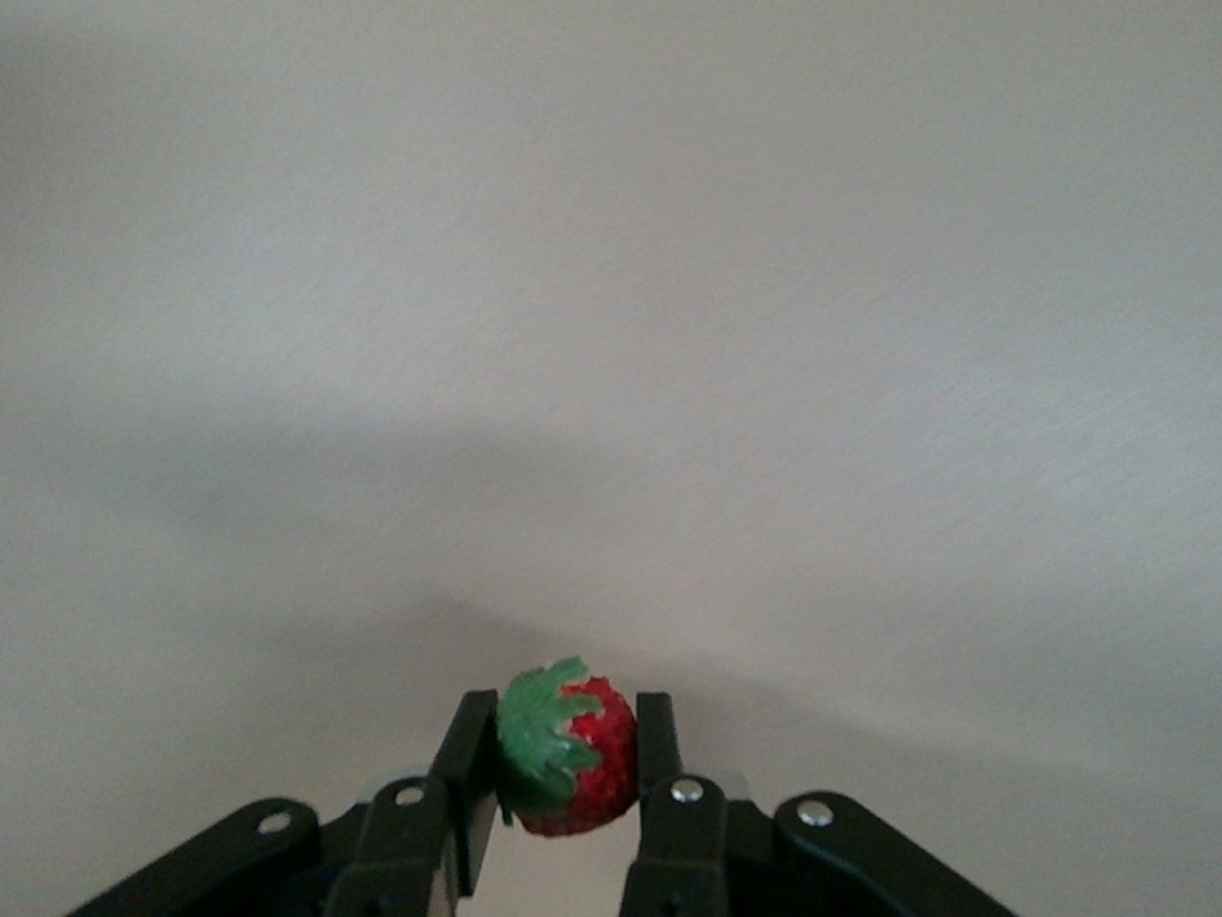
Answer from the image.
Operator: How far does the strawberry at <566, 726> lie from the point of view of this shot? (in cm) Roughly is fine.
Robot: 14 cm.
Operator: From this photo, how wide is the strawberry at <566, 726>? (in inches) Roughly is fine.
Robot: 1 in.
